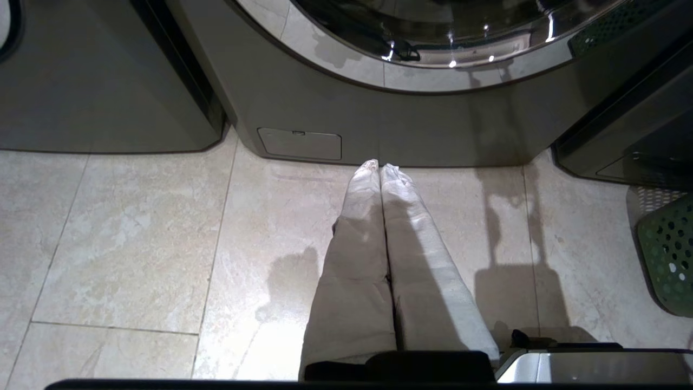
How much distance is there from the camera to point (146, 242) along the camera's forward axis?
748 millimetres

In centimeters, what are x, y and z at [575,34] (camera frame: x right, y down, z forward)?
(27.4, -19.3, 42.9)

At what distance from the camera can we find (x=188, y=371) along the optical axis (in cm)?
67.0

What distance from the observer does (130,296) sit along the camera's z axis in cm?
71.7

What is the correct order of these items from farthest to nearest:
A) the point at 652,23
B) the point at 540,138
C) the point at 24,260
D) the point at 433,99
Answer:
the point at 24,260, the point at 540,138, the point at 433,99, the point at 652,23

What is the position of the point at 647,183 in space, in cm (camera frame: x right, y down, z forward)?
(65.2, -2.4, 77.2)

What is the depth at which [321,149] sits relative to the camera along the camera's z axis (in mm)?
730

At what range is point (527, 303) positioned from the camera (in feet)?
2.321

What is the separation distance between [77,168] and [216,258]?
1.272ft

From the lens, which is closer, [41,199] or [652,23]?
[652,23]

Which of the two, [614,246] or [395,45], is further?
[614,246]

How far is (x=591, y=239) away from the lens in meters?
0.754

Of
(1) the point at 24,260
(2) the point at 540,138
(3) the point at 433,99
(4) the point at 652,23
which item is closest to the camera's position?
(4) the point at 652,23

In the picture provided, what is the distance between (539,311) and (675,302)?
23.7cm

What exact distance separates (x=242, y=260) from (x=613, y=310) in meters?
0.750

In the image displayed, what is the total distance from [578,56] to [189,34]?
1.668 ft

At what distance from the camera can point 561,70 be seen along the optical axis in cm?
49.1

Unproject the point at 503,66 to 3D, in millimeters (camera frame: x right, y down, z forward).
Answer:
(208, -170, 475)

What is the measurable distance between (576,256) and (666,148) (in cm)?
25.2

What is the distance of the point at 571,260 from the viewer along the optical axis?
73.9 cm

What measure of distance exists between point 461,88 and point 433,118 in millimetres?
95

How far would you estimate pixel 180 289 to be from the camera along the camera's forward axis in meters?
0.720

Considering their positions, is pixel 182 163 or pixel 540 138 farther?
pixel 182 163
